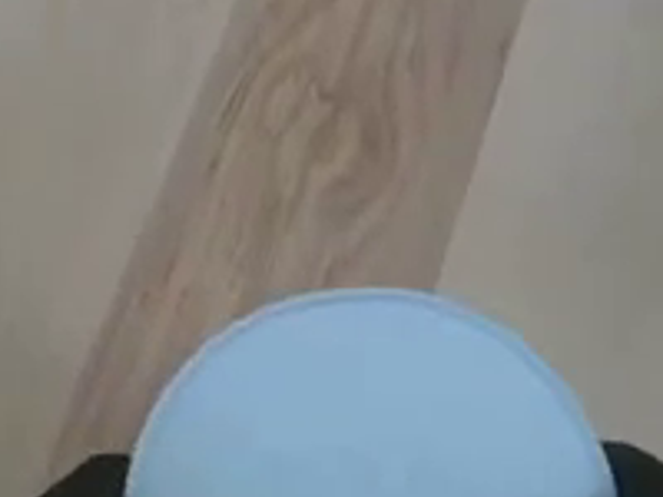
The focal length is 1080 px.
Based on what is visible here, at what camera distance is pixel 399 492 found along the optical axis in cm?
9.3

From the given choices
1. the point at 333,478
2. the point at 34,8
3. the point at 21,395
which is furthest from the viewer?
the point at 34,8

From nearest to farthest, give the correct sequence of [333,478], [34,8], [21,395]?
1. [333,478]
2. [21,395]
3. [34,8]

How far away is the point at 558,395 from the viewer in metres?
0.097

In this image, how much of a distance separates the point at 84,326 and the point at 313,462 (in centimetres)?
7.9

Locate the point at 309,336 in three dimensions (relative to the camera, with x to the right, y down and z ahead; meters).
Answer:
(-0.002, 0.008, 0.098)

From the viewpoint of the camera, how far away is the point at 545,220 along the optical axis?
0.596ft

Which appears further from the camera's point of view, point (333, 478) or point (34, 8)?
point (34, 8)

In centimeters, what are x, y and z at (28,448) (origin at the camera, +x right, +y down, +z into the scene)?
(-4.6, 3.0, 15.6)

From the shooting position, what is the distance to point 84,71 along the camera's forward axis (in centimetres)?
17.6

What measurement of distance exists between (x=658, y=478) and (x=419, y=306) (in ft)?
0.083

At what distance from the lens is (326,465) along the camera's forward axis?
9.4 centimetres

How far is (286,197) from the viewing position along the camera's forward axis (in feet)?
0.575

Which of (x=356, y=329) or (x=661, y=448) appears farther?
(x=661, y=448)

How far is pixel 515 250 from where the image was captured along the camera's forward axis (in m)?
0.179

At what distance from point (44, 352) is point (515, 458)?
89 mm

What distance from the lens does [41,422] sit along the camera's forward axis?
157 mm

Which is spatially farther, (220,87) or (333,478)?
(220,87)

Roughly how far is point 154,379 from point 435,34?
77 millimetres

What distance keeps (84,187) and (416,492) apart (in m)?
0.095

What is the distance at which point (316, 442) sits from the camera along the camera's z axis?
95 mm

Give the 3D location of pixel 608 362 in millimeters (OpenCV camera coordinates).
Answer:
(43, 18, 176)
